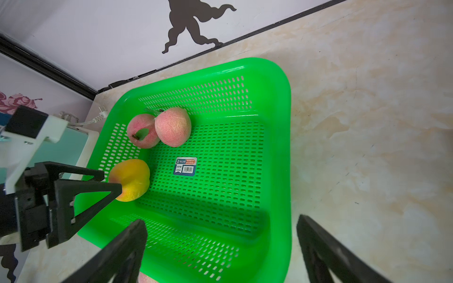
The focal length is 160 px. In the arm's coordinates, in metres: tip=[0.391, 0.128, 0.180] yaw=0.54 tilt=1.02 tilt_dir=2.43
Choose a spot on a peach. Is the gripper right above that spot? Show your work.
Peach: at (140, 131)
Spot straight below the gripper: (273, 227)
Error right in the image ≈ -0.236 m
Error up in the image ≈ 0.164 m
Image right, in the arm's axes = (cos(yaw), sin(yaw)) = (cos(0.54), sin(0.54)) = (0.858, 0.514)
Image up, in the arm's axes = (-sin(yaw), cos(yaw)) = (-0.514, 0.858)
Move = error right × image right + error up × image up = -0.236 × (0.858, 0.514) + 0.164 × (-0.514, 0.858) = (-0.287, 0.019) m
New position = tip + move = (0.391, 0.128) + (-0.287, 0.019) = (0.104, 0.147) m
Length of the move = √((-0.287)² + 0.019²) = 0.288 m
Lined up (within 0.02 m)? 0.288 ≥ 0.02, so no
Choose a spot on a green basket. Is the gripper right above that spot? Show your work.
Green basket: at (216, 217)
Spot straight below the gripper: (273, 227)
Error right in the image ≈ -0.091 m
Error up in the image ≈ 0.013 m
Image right, in the arm's axes = (cos(yaw), sin(yaw)) = (cos(0.54), sin(0.54)) = (0.858, 0.514)
Image up, in the arm's axes = (-sin(yaw), cos(yaw)) = (-0.514, 0.858)
Move = error right × image right + error up × image up = -0.091 × (0.858, 0.514) + 0.013 × (-0.514, 0.858) = (-0.085, -0.036) m
New position = tip + move = (0.391, 0.128) + (-0.085, -0.036) = (0.306, 0.092) m
Length of the move = √((-0.085)² + (-0.036)²) = 0.092 m
Lined up (within 0.02 m)? 0.092 ≥ 0.02, so no
